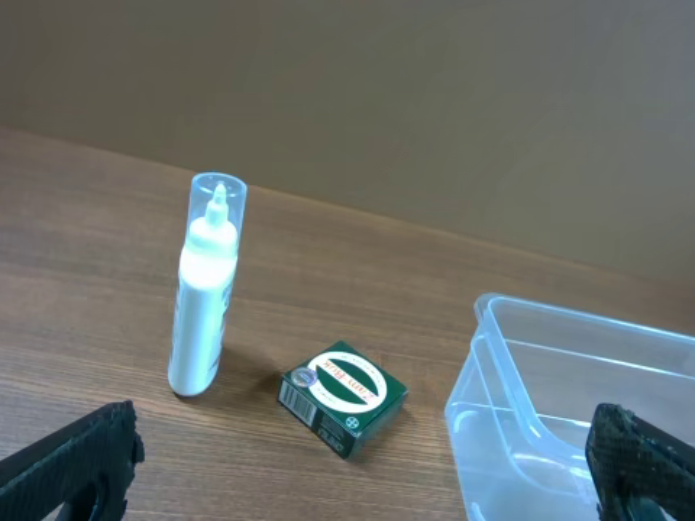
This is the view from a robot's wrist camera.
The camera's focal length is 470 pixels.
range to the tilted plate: not found
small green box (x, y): (343,397)
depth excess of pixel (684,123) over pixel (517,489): 13 inches
